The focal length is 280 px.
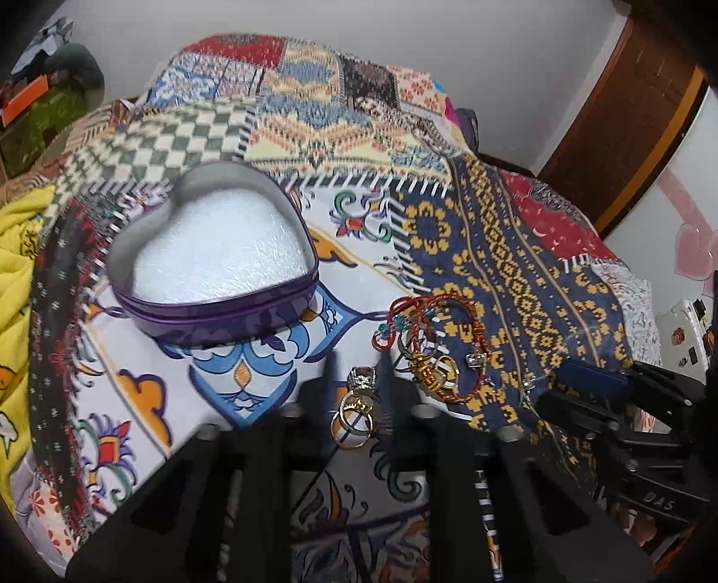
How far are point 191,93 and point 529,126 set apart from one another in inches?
79.91

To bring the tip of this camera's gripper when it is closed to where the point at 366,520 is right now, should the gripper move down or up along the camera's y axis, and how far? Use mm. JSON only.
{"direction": "down", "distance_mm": 54}

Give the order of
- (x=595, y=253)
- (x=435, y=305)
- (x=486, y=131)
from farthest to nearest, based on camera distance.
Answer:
(x=486, y=131) > (x=595, y=253) > (x=435, y=305)

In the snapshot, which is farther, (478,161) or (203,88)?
(203,88)

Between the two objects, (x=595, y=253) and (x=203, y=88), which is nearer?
(x=595, y=253)

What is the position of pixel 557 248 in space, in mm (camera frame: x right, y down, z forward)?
(186, -39, 210)

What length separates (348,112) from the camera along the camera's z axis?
0.234 metres

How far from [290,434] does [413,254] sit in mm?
147

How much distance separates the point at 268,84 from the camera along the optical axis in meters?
0.405

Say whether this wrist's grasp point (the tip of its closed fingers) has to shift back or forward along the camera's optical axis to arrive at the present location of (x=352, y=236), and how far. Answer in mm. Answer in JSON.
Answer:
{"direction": "forward", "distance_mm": 44}

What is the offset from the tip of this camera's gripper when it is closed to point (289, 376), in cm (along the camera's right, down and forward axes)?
(-3.1, 0.4, -1.6)

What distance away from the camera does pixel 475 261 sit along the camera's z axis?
205mm

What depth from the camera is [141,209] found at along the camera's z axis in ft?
0.437

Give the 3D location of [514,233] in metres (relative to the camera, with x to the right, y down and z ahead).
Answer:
(0.149, -0.054, 0.233)

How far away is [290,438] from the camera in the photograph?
0.230 ft

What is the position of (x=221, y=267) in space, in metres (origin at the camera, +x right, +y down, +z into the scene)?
(-0.062, -0.010, 0.111)

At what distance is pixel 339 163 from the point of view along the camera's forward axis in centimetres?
18.8

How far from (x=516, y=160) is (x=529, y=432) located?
7.295ft

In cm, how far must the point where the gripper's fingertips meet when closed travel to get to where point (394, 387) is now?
4.0

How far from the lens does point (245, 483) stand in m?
0.049

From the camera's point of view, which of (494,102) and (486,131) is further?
(486,131)

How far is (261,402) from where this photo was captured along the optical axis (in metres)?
0.102

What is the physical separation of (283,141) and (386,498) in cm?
23.5

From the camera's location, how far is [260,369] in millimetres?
111

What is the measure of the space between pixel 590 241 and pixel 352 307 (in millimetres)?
290

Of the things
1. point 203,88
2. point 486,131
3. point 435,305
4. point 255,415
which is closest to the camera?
point 255,415

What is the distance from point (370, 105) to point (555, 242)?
18.01 inches
